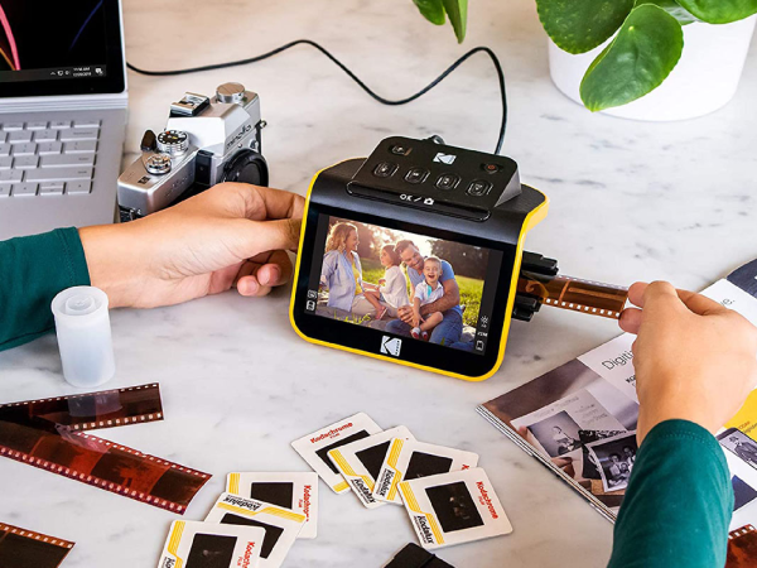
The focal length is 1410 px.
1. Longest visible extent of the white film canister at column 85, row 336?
0.055 meters
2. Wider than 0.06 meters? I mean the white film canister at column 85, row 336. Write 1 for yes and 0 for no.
0
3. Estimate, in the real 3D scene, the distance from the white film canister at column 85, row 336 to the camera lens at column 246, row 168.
0.175 meters
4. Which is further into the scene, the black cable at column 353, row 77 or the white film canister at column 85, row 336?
the black cable
